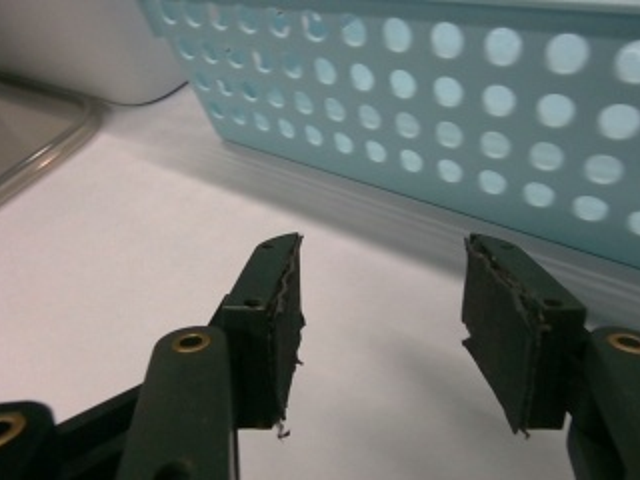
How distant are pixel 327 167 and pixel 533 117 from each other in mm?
94

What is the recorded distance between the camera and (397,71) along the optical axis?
12.9 centimetres

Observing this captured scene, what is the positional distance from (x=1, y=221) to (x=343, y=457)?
0.210 m

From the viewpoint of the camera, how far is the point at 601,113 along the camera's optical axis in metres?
0.102

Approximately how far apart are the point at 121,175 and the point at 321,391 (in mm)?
165

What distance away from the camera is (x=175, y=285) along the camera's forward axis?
0.172m

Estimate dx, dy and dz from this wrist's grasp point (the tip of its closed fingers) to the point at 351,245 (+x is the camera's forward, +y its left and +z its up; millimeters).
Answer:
(54, 4, 5)

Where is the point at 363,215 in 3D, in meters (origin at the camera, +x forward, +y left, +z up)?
(0.174, -0.017, 0.010)

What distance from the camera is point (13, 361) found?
165 millimetres

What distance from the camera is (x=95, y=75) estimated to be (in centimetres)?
26.6

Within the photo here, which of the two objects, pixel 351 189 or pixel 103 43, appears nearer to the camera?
pixel 351 189

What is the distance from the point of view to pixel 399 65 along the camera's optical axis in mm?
127

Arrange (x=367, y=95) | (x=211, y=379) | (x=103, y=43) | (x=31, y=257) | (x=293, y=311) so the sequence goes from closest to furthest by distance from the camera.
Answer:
(x=211, y=379), (x=293, y=311), (x=367, y=95), (x=31, y=257), (x=103, y=43)

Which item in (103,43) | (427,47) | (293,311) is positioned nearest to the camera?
(293,311)

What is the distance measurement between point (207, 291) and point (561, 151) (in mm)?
128

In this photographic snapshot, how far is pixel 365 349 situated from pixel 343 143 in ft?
0.263

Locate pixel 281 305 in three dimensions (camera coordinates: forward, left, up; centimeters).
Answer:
(7.9, 0.7, -1.2)

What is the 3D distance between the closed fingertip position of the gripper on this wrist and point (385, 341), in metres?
0.035

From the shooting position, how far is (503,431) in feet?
0.364

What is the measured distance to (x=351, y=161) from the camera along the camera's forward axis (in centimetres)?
17.6

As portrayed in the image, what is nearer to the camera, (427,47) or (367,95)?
(427,47)

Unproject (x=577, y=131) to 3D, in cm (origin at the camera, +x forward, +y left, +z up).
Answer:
(10.9, -6.7, 2.8)

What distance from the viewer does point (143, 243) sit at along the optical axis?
19.2 cm

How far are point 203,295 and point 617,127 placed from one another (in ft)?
0.463

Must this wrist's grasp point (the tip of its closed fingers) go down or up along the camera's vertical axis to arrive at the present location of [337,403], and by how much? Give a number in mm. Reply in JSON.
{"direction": "down", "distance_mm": 41}

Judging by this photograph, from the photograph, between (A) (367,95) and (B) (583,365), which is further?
(A) (367,95)

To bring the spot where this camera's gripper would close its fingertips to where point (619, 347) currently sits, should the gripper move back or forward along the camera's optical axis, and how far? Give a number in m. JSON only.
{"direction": "back", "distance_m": 0.049}
